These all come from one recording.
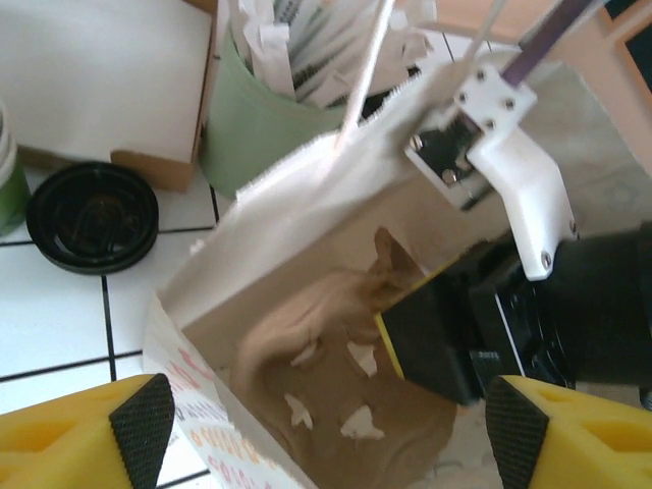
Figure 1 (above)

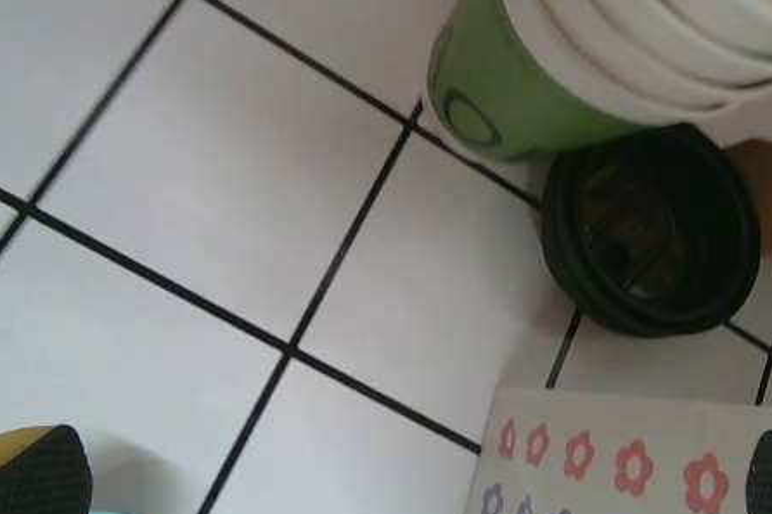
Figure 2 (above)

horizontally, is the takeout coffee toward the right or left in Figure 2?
Right.
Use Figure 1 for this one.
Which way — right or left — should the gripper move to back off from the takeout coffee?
Right.
